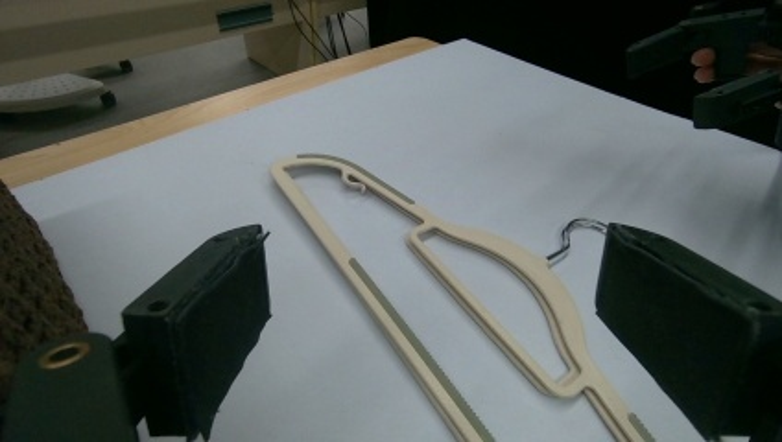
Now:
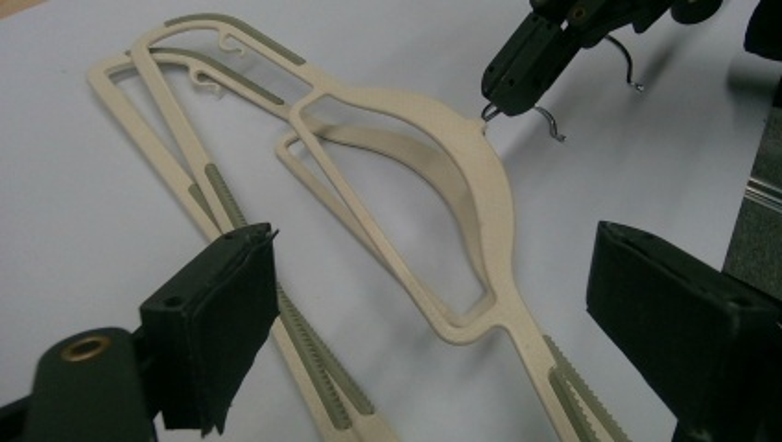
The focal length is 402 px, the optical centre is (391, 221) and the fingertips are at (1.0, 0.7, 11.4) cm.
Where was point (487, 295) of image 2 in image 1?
[572, 370]
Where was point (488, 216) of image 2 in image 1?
[564, 317]
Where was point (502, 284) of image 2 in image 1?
[583, 360]
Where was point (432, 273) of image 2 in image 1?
[530, 348]
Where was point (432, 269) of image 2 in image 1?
[530, 346]
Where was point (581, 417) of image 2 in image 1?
out of view
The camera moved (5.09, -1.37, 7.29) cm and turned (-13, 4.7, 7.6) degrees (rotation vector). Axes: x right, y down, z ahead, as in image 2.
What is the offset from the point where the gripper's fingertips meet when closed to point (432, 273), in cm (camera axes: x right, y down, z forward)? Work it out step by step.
Match in image 1: (530, 348)
Lens distortion: small
Without the rotation = (530, 348) rotated by (13, -4.7, -7.6) degrees = (498, 235)
Parallax in x = 498 - 432 = 66 px
Pixels from centre = 498 - 391 = 107 px
Depth = (focal length * move right - pixels from centre * move ahead) / parallax = (402 * 5.09 - 107 * 7.29) / 66 = (2046.18 - 780.03) / 66 = 1266.15 / 66 = 19.2 cm
Right of the camera = (x - centre x) * depth / focal length = (432 - 391) * 19.2 / 402 = 2.0 cm
Down from the camera = (y - centre y) * depth / focal length = (273 - 221) * 19.2 / 402 = 2.5 cm
From the fingertips = (right, down, depth) - fingertips = (2.0, 2.5, 19.2) - (1.0, 0.7, 11.4) = (1.0, 1.8, 7.8) cm
Would the fingertips close on that exact spot? no
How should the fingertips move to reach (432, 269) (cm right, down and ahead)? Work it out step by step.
Match in image 1: (530, 346)
Lens distortion: small
Without the rotation = (530, 346) rotated by (13, -4.7, -7.6) degrees = (498, 234)
Parallax in x = 498 - 432 = 66 px
Pixels from centre = 498 - 391 = 107 px
Depth = (focal length * move right - pixels from centre * move ahead) / parallax = (402 * 5.09 - 107 * 7.29) / 66 = (2046.18 - 780.03) / 66 = 1266.15 / 66 = 19.2 cm
Right of the camera = (x - centre x) * depth / focal length = (432 - 391) * 19.2 / 402 = 2.0 cm
Down from the camera = (y - centre y) * depth / focal length = (269 - 221) * 19.2 / 402 = 2.3 cm
From the fingertips = (right, down, depth) - fingertips = (2.0, 2.3, 19.2) - (1.0, 0.7, 11.4) = (1.0, 1.6, 7.8) cm
Would the fingertips close on that exact spot? no
